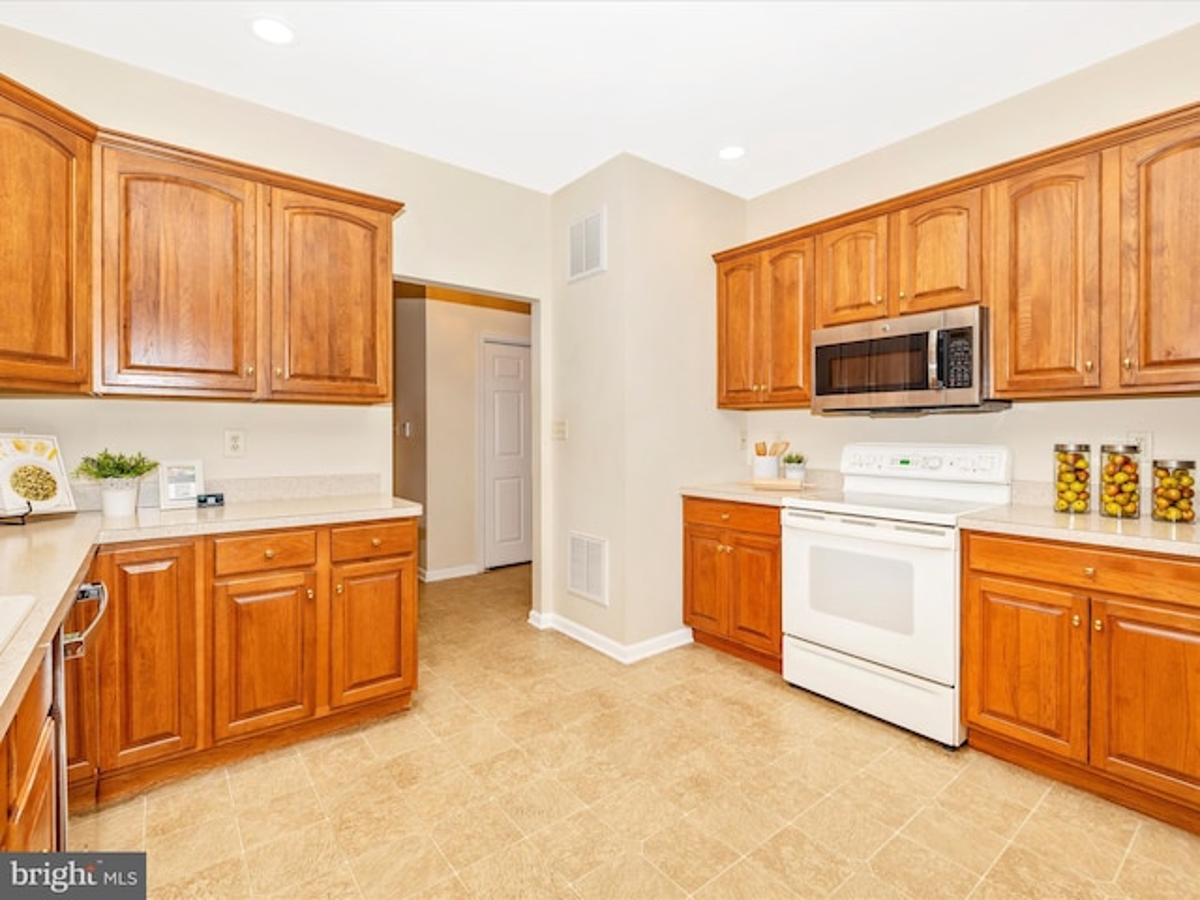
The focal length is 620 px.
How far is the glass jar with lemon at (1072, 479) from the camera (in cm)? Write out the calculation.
Edges: (1072, 443), (1072, 514)
True span ≈ 29.0 cm
Span in the image = 514 − 443 = 71 px
Distance = focal length × true span ÷ span in the image = 620 × 29.0 ÷ 71 = 253.2 cm
